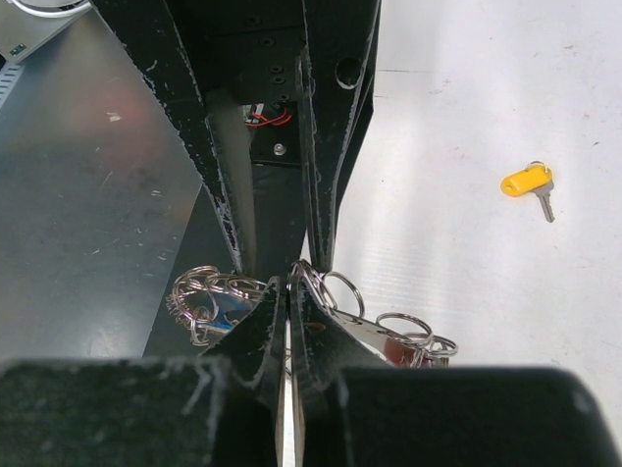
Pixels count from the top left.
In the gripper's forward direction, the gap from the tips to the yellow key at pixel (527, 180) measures 0.22m.
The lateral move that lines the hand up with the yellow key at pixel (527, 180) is 0.23m to the right.
